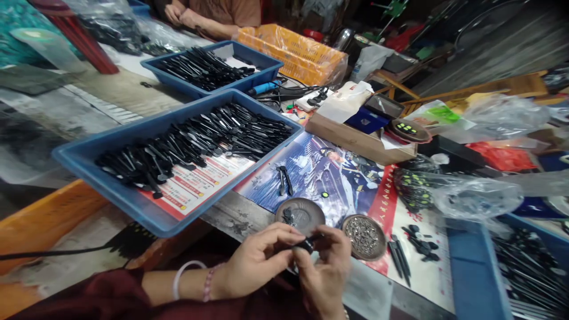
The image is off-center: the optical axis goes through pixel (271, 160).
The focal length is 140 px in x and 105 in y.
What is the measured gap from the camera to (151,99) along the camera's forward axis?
17.57 inches

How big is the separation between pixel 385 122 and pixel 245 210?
0.458 metres

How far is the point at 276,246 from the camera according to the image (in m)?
0.216

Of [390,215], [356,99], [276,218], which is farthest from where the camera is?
[390,215]

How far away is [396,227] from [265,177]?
1.304ft

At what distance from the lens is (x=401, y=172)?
453 mm

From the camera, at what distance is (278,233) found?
0.196m

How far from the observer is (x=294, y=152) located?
43.8 centimetres

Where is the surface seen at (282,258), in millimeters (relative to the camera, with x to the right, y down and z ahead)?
(14, 170, 183)

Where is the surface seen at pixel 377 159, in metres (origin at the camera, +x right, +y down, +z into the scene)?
(0.362, -0.002, 0.480)

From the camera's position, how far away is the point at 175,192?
1.003 feet

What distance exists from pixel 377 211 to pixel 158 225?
19.91 inches

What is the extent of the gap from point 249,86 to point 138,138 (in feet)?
1.397

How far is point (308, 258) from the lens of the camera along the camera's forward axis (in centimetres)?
17.7

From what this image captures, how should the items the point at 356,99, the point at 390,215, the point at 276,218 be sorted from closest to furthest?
the point at 276,218 < the point at 356,99 < the point at 390,215

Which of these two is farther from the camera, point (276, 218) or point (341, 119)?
point (341, 119)

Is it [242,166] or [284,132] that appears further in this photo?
[284,132]

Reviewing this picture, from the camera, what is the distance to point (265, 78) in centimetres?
57.8

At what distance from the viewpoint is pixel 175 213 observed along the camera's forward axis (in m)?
0.283

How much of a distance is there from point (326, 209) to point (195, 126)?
0.451m

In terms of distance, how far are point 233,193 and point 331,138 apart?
39.7cm

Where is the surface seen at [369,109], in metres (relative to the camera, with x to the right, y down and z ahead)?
(0.262, -0.180, 0.375)

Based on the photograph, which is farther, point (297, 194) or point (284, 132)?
point (284, 132)
